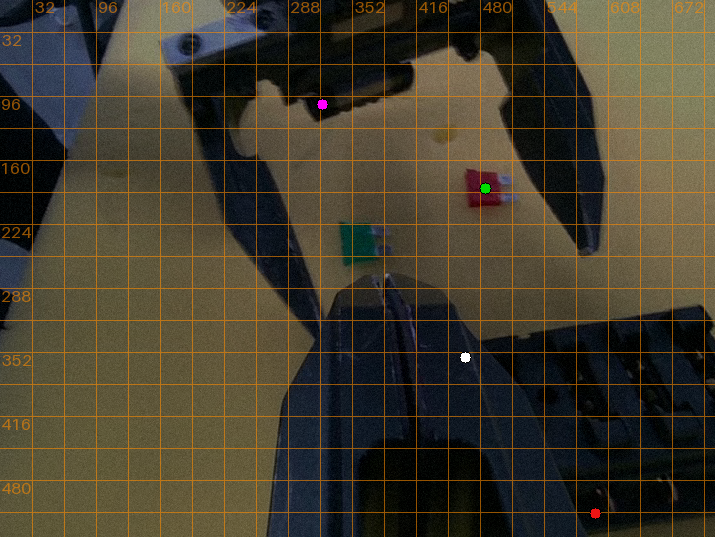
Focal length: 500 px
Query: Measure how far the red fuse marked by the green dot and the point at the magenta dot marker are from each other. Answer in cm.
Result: The distance from the red fuse marked by the green dot to the point at the magenta dot marker is 8.2 cm.
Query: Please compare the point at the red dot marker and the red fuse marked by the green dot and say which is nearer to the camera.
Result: Of the point at the red dot marker and the red fuse marked by the green dot, the shallower in depth is the point at the red dot marker.
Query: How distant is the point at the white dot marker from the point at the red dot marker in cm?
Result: Taking depth into account, the point at the red dot marker and the point at the white dot marker are 8.6 cm apart.
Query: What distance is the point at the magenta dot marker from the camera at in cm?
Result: Along the camera's viewing axis, the point at the magenta dot marker is 15.8 cm out.
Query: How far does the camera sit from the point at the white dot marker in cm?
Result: The point at the white dot marker appears at a camera distance of 6.9 cm.
